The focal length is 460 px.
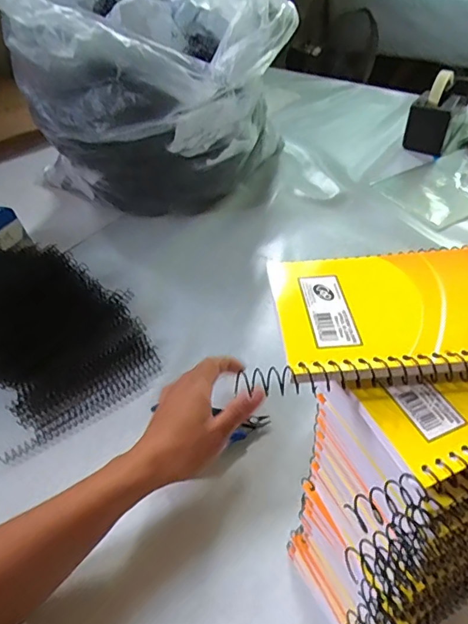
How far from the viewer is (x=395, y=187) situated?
836 mm

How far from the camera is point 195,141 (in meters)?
0.635

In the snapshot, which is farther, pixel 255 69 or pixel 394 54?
pixel 394 54

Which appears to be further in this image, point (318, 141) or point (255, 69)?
point (318, 141)

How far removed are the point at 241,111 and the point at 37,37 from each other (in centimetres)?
26.7

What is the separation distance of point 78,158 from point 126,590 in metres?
0.541

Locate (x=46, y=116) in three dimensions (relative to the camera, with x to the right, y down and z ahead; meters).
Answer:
(-0.243, -0.253, 0.602)

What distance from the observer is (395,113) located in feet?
3.538

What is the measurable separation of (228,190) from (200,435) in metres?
0.506

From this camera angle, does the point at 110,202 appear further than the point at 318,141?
No

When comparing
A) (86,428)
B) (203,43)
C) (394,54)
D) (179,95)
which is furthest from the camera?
(394,54)

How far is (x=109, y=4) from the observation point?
63.3 centimetres

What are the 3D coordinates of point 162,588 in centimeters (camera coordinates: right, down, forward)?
(-5.8, 22.6, 39.0)

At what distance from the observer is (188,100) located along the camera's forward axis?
22.69 inches

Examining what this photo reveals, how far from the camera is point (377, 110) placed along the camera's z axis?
3.598 feet

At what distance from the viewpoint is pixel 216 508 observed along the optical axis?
1.415ft

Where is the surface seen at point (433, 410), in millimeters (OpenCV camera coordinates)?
(81, 40, 188)

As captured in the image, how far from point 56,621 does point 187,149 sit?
1.792 feet

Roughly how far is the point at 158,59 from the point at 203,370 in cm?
36.6

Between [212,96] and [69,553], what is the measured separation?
520 millimetres

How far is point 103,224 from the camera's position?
77.0cm

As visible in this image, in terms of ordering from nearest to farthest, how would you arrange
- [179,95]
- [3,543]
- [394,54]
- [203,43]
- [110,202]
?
[3,543]
[179,95]
[203,43]
[110,202]
[394,54]

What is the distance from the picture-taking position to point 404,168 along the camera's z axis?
2.893 feet
